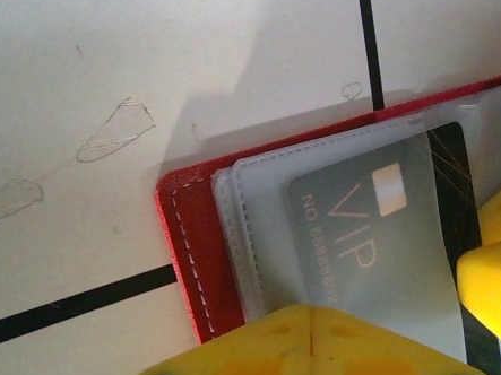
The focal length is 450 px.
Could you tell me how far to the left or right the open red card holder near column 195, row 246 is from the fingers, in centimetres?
2.2 cm left
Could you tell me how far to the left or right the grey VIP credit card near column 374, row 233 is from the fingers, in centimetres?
1.6 cm right
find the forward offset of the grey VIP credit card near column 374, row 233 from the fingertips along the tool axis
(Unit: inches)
about 0.7 in
